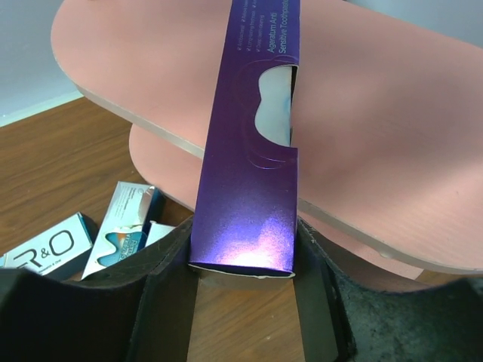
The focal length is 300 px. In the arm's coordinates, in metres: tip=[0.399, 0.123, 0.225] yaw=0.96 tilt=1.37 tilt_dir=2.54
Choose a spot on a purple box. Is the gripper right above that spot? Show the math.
Purple box: at (245, 215)
Spot straight below the gripper: (244, 221)
Error right in the picture ~ 0.001 m
Error up in the picture ~ -0.009 m (measured in the arm's xy plane; from this camera angle, the point appears above the landing spot)
Picture right, in the arm's axes = (cos(yaw), sin(yaw)) = (cos(0.96), sin(0.96)) = (0.574, 0.819)
Picture up, in the arm's axes = (-sin(yaw), cos(yaw)) = (-0.819, 0.574)
Move = error right * picture right + error up * picture up = 0.001 * (0.574, 0.819) + (-0.009) * (-0.819, 0.574) = (0.008, -0.004) m
Target = tip + move = (0.399, 0.123) + (0.008, -0.004) = (0.407, 0.119) m
Distance to move = sqrt(0.008**2 + (-0.004)**2) = 0.009 m
Lined up (within 0.02 m)? 0.009 < 0.02, so yes
